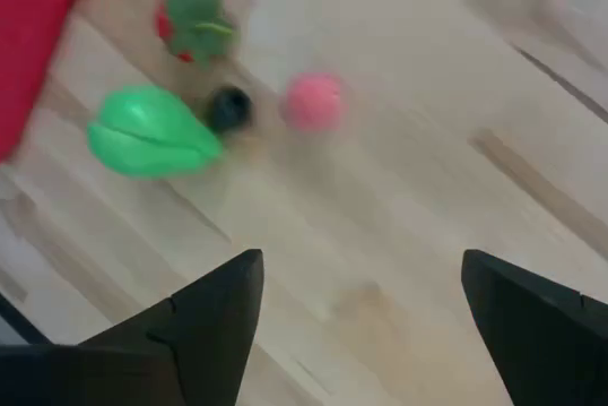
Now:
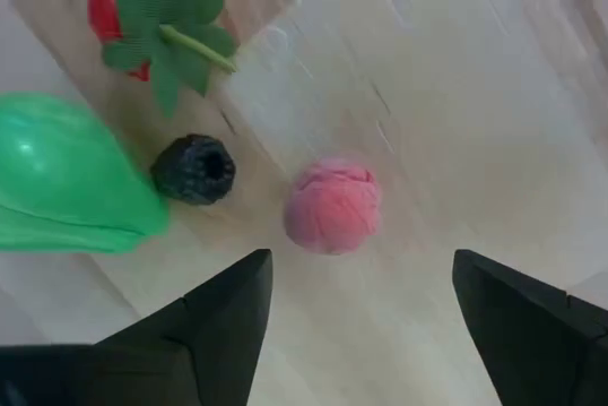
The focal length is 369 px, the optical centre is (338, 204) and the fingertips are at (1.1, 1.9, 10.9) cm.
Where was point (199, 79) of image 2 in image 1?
[220, 54]
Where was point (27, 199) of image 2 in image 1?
[144, 132]
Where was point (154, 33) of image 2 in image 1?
[190, 30]
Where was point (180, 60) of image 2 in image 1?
[205, 44]
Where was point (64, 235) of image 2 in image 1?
[166, 156]
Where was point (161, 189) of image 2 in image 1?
[214, 127]
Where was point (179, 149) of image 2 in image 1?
[217, 97]
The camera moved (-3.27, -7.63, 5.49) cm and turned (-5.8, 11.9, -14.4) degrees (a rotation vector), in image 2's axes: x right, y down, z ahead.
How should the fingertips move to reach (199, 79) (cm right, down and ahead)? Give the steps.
Match in image 1: (220, 54)
Lens distortion: small
Without the rotation = (220, 54) rotated by (5.8, -11.9, 14.4) degrees = (174, -46)
Disparity in y = -46 - 79 = -125 px
Pixels from centre = -46 - 204 = -250 px
Depth = (focal length * move down - pixels from centre * move ahead) / disparity = (369 * (-7.63) - (-250) * 5.49) / (-125) = (-2815.47 - (-1372.5)) / (-125) = -1442.97 / (-125) = 11.5 cm
Right of the camera = (x - centre x) * depth / focal length = (199 - 338) * 11.5 / 369 = -4.3 cm
Down from the camera = (y - centre y) * depth / focal length = (79 - 204) * 11.5 / 369 = -3.9 cm
From the fingertips = (right, down, depth) - fingertips = (-4.3, -3.9, 11.5) - (1.1, 1.9, 10.9) = (-5.4, -5.8, 0.6) cm
Is that point where the fingertips would close? no
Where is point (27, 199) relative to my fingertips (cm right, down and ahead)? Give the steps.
Match in image 1: (144, 132)
Lens distortion: small
Without the rotation = (144, 132) rotated by (5.8, -11.9, 14.4) degrees = (59, 13)
Disparity in y = 13 - 199 = -186 px
Pixels from centre = 13 - 204 = -191 px
Depth = (focal length * move down - pixels from centre * move ahead) / disparity = (369 * (-7.63) - (-191) * 5.49) / (-186) = (-2815.47 - (-1048.59)) / (-186) = -1766.88 / (-186) = 9.5 cm
Right of the camera = (x - centre x) * depth / focal length = (27 - 338) * 9.5 / 369 = -8.0 cm
Down from the camera = (y - centre y) * depth / focal length = (199 - 204) * 9.5 / 369 = -0.1 cm
From the fingertips = (right, down, depth) - fingertips = (-8.0, -0.1, 9.5) - (1.1, 1.9, 10.9) = (-9.1, -2.0, -1.4) cm
Is that point where the fingertips would close? no
